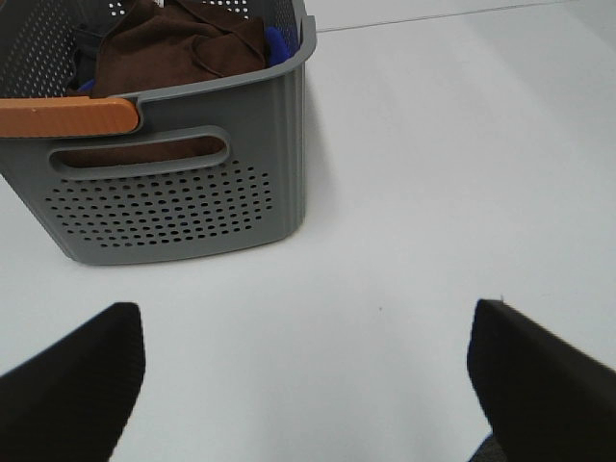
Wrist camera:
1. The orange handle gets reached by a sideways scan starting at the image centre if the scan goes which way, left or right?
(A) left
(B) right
A
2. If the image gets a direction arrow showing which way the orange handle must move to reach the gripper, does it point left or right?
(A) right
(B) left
A
